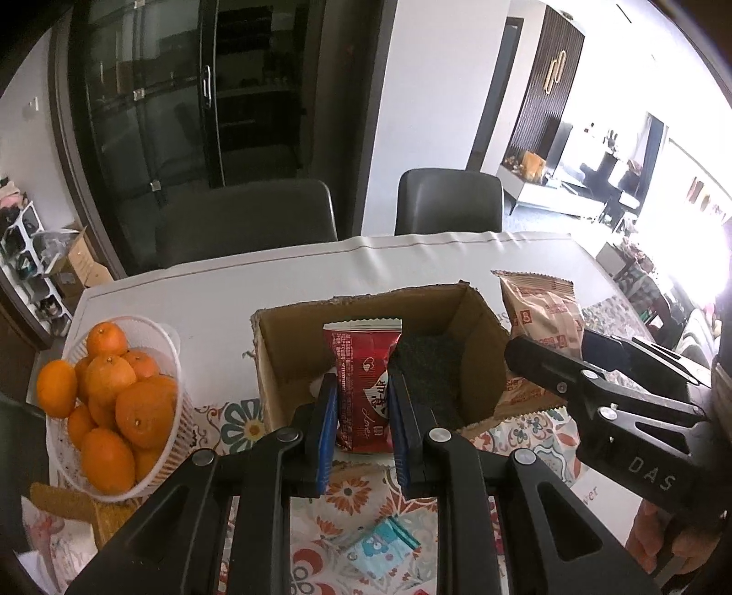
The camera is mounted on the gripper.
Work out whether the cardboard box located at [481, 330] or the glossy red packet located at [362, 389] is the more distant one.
cardboard box
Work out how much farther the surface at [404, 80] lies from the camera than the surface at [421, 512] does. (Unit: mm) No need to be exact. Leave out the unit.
672
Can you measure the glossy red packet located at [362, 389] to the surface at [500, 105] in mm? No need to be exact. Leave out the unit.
3166
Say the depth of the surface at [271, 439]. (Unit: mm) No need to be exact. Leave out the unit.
75
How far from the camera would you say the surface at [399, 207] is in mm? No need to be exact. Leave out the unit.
629
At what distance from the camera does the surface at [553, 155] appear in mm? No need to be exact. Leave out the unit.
2246
